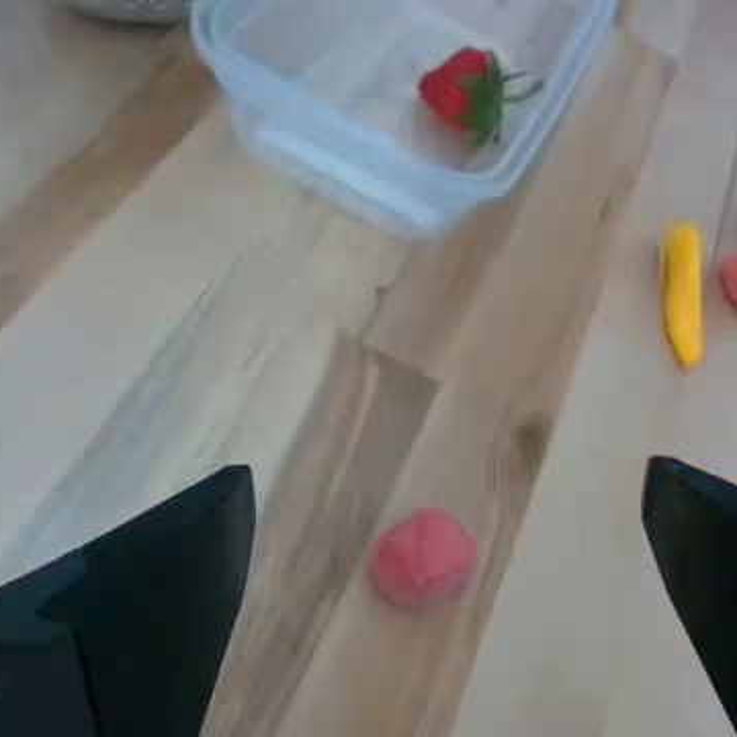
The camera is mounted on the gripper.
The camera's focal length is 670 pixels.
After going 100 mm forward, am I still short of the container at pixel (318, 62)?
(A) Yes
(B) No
A
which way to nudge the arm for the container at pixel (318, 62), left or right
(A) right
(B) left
B
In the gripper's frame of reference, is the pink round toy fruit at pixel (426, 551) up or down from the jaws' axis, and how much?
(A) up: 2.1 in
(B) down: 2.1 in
B
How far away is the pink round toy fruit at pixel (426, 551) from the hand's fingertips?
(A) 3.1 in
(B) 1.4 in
A
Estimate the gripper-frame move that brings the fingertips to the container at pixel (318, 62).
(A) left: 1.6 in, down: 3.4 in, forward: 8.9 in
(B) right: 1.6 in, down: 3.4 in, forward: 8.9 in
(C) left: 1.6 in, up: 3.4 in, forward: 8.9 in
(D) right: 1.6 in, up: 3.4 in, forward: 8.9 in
C
